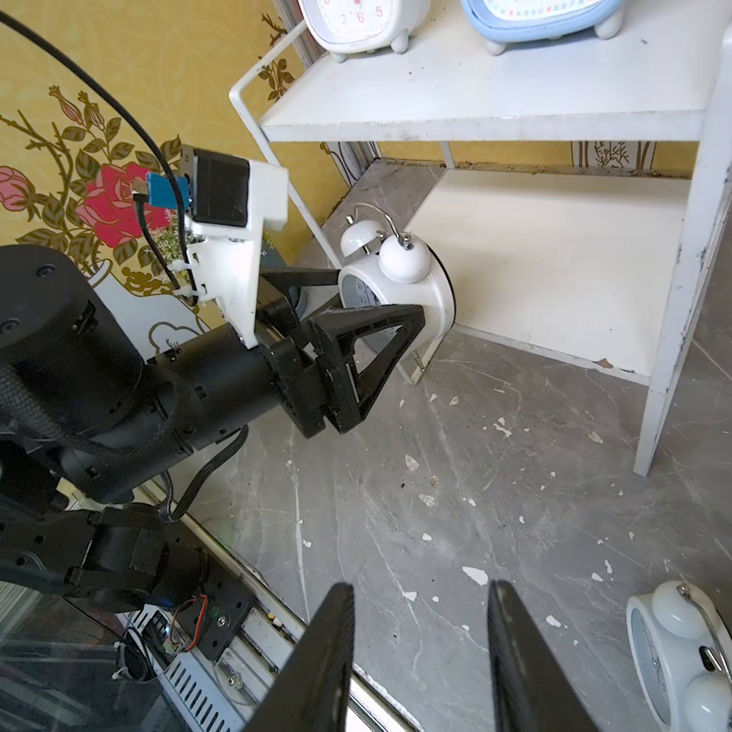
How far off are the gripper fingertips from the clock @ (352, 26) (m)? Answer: Approximately 0.340 metres.
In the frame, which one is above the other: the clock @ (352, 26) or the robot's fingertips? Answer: The clock @ (352, 26).
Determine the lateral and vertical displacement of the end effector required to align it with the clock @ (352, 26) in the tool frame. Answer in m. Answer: Left: 0.045 metres / up: 0.159 metres.
